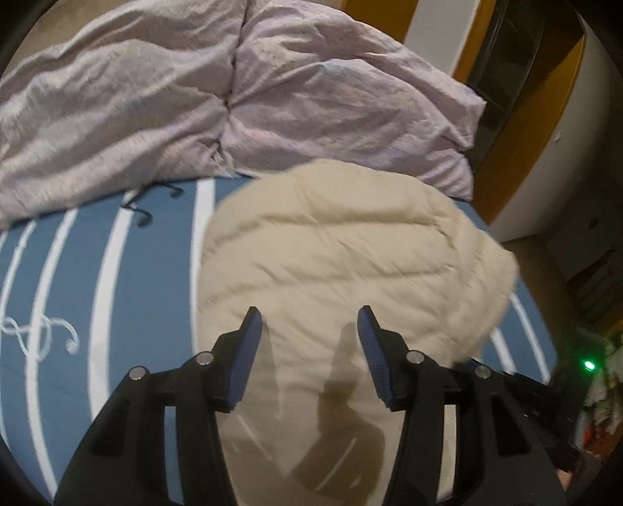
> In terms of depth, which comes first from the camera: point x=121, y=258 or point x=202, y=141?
Point x=121, y=258
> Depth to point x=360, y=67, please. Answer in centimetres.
28.7 cm
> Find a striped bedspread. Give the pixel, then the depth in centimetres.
x=148, y=280, 23.2 cm
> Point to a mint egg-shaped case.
I can't see the mint egg-shaped case here.
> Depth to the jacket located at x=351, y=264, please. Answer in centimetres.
15.6 cm
